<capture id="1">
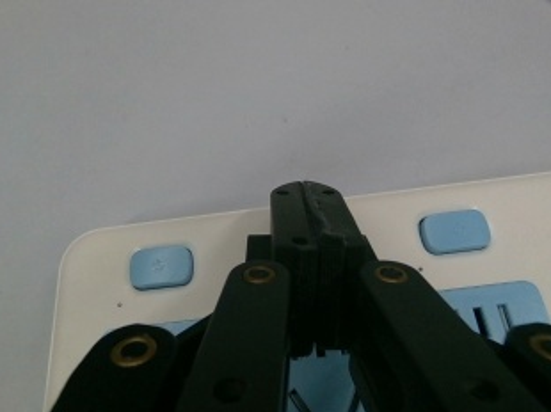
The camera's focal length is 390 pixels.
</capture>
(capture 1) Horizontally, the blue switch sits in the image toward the right.
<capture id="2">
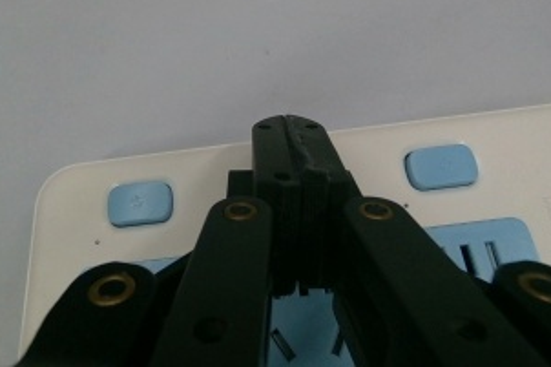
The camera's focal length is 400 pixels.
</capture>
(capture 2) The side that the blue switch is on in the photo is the right.
